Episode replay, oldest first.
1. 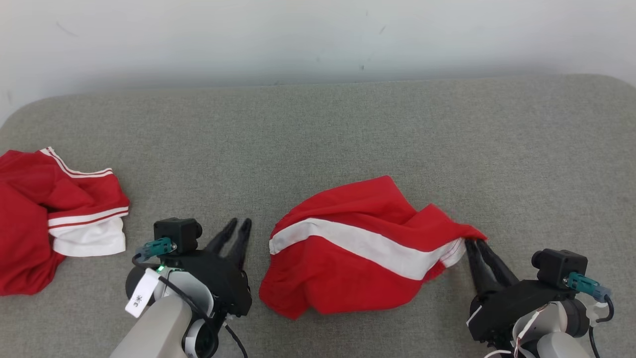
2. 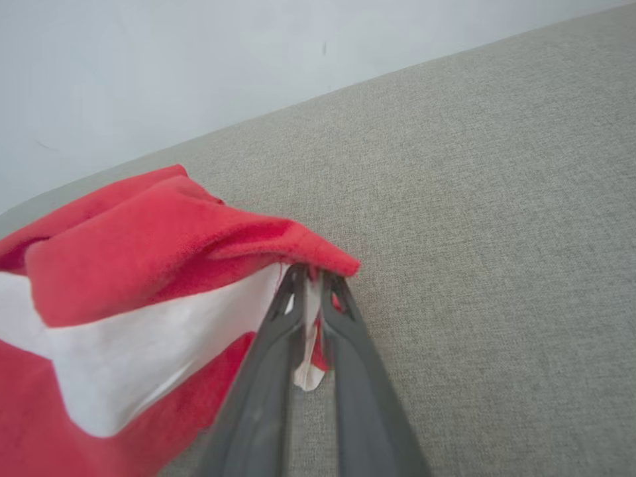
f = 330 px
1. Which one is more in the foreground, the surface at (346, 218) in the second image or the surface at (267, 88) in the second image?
the surface at (346, 218) in the second image
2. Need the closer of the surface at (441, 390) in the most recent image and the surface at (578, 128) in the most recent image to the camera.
the surface at (441, 390) in the most recent image
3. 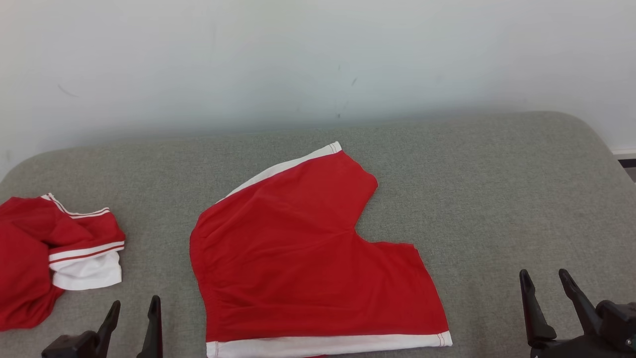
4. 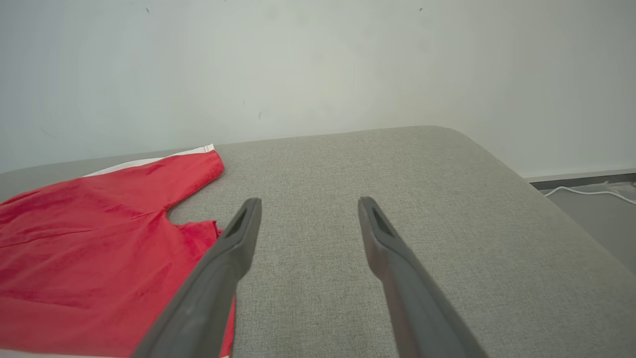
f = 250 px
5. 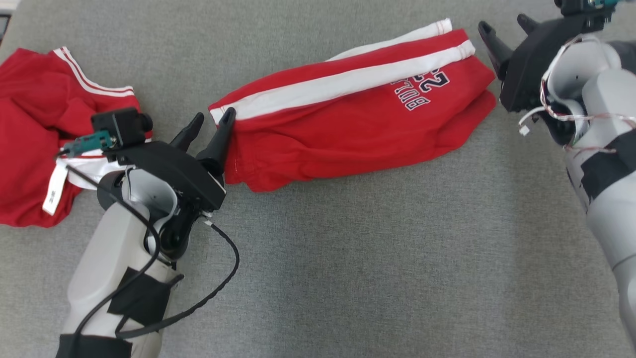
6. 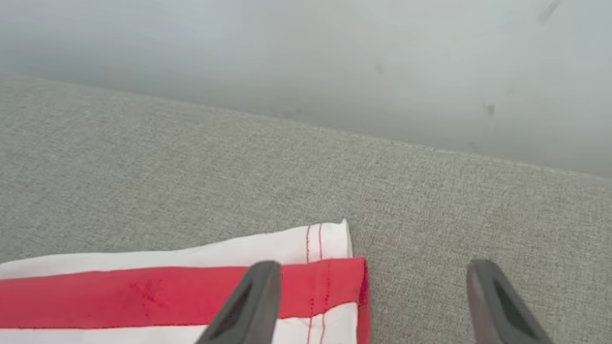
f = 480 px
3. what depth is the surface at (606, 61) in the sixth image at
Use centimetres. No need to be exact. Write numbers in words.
twenty-six centimetres
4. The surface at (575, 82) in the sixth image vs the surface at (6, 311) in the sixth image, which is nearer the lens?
the surface at (6, 311) in the sixth image
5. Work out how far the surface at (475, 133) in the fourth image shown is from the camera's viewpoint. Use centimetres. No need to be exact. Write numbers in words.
sixty-six centimetres
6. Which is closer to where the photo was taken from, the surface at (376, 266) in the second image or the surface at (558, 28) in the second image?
the surface at (376, 266) in the second image
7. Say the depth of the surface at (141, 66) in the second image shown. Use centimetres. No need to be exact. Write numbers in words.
forty-eight centimetres
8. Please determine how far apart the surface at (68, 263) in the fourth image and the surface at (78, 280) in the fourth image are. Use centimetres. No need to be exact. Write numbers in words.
three centimetres
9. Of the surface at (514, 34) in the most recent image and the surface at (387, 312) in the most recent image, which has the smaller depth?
the surface at (387, 312) in the most recent image
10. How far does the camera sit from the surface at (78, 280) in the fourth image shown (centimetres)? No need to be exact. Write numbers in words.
twenty-two centimetres
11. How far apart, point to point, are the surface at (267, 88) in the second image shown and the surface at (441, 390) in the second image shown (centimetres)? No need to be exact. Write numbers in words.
forty-nine centimetres
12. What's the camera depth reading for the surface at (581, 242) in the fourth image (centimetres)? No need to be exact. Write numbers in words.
twenty-four centimetres
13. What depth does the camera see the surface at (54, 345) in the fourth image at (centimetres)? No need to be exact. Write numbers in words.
seventeen centimetres
